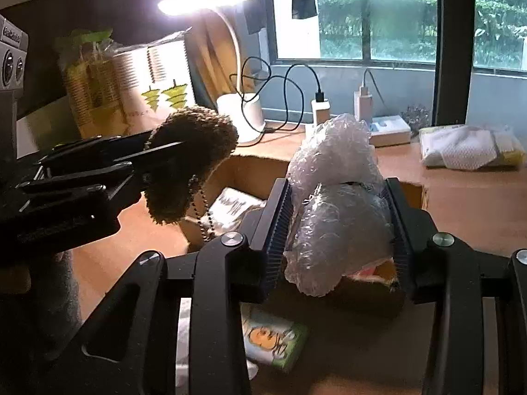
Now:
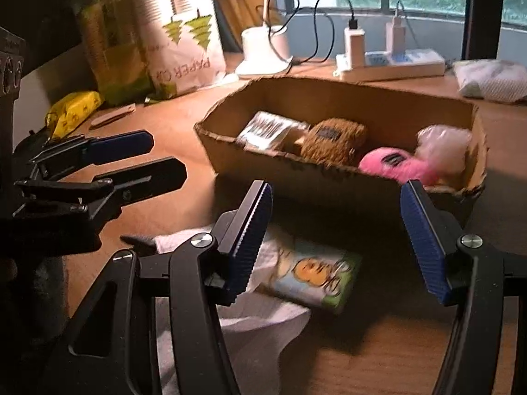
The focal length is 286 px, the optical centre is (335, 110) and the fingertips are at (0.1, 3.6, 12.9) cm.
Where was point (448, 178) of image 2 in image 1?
[385, 266]
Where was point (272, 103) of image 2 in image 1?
[238, 179]
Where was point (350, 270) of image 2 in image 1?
[296, 338]
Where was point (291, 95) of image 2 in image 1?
[255, 173]
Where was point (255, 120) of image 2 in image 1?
[222, 197]
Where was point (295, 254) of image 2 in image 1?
[250, 322]
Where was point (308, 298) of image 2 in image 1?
[259, 359]
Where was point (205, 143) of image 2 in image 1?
[176, 219]
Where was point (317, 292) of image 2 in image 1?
[267, 355]
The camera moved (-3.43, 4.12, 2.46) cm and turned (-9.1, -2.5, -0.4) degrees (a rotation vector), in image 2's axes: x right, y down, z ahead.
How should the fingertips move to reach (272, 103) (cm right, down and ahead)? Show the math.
Match in image 1: (238, 179)
Lens distortion: too large to triangulate
Depth ≈ 35.8 cm
Right of the camera ≈ -8.1 cm
Down from the camera ≈ -0.9 cm
Offset = (right, down, depth) - fingertips = (-8.1, -0.9, 35.8) - (0.1, 3.6, 12.9) = (-8.2, -4.5, 22.9) cm
Between the fingers? no
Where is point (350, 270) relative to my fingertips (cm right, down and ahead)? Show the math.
Match in image 1: (296, 338)
Lens distortion: too large to triangulate
Depth ≈ 16.9 cm
Right of the camera ≈ 1.0 cm
Down from the camera ≈ 10.7 cm
Offset = (right, down, depth) - fingertips = (1.0, 10.7, 16.9) - (0.1, 3.6, 12.9) = (0.9, 7.1, 4.0) cm
Between the fingers? no
